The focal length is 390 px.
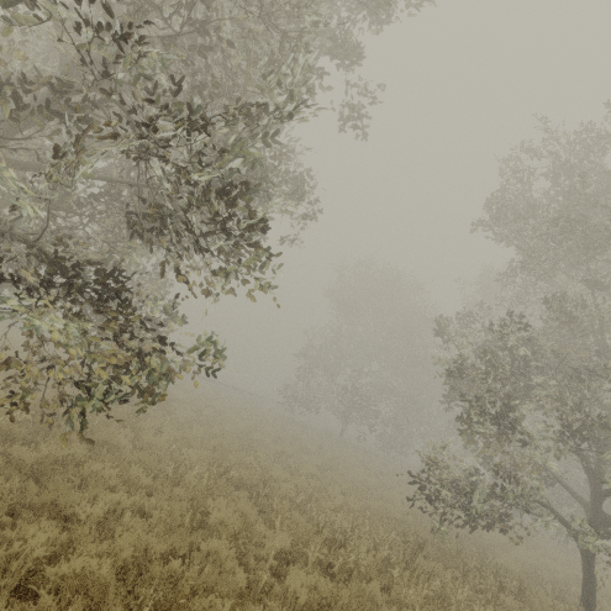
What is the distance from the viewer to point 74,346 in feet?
18.3

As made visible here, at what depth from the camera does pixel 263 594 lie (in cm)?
596

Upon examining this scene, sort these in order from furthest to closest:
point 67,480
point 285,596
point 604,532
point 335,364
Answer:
point 335,364, point 604,532, point 67,480, point 285,596

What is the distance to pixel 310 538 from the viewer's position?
26.8 ft

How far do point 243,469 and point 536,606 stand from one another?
23.7ft

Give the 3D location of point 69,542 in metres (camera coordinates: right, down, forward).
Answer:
(-2.87, 2.86, 4.92)

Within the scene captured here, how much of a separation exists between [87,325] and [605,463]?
45.7 feet

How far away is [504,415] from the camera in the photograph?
34.3ft

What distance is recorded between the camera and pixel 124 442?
375 inches

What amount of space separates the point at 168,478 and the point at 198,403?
1361 centimetres

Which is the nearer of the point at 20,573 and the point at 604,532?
the point at 20,573

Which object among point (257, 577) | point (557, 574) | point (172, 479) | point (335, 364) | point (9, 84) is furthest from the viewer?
point (335, 364)

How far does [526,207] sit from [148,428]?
13.9 meters

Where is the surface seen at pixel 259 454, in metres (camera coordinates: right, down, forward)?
(-1.59, 5.07, 13.88)

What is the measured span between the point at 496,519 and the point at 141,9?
42.9ft

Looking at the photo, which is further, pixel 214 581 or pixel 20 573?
pixel 214 581

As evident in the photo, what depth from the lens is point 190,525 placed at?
6.61 m

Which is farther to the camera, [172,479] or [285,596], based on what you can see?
[172,479]

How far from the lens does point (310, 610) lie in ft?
20.2

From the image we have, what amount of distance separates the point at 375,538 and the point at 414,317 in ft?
94.1

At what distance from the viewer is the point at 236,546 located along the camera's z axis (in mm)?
6570

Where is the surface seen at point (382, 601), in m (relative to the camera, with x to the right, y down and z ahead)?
(1.22, 4.77, 6.79)

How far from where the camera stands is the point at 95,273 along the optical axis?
20.7 feet
